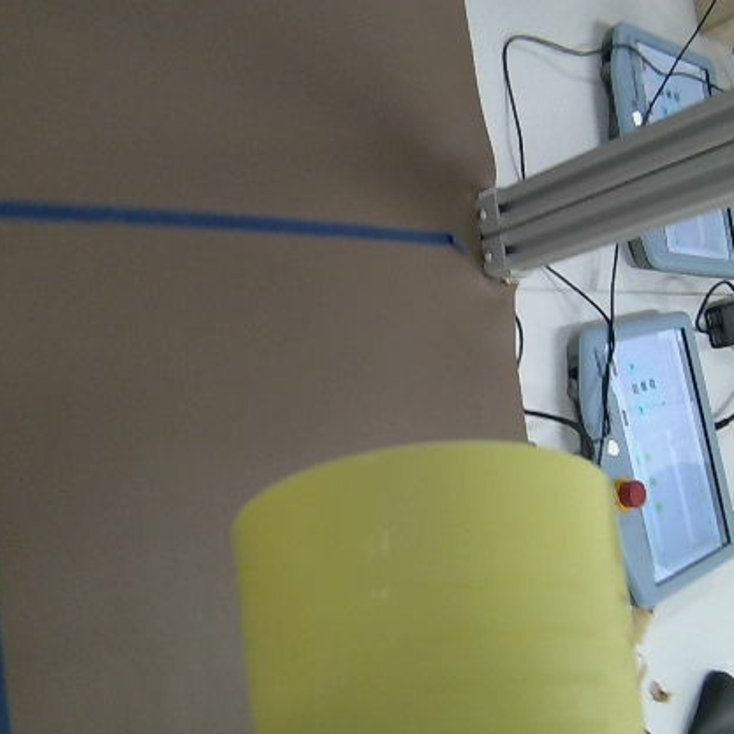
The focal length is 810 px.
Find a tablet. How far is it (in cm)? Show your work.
Position in the image: (657, 440)
Endpoints: (623, 320), (682, 587)
Span in pixels = sqrt((682 - 623)**2 + (587 - 320)**2) = 273 px
Real span ~ 29.4 cm
Distance from the camera = focal length * real span / span in pixels = 810 * 29.4 / 273 = 87.2 cm
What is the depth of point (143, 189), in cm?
46.0
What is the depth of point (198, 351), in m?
0.469
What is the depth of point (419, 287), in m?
0.585
